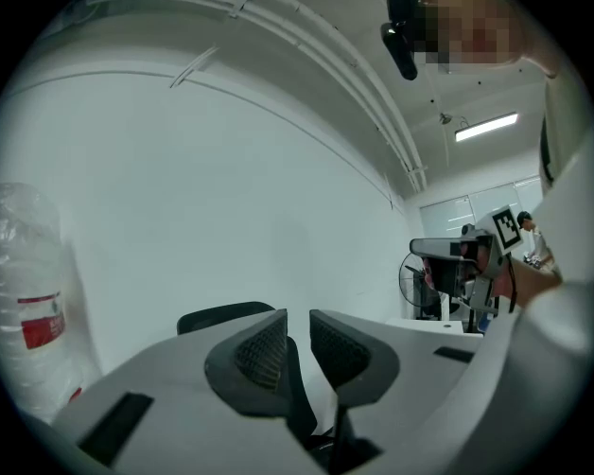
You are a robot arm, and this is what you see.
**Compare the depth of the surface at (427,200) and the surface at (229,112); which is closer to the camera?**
surface at (229,112)

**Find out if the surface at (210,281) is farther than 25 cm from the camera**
Yes

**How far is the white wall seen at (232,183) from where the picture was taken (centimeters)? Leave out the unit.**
52.9

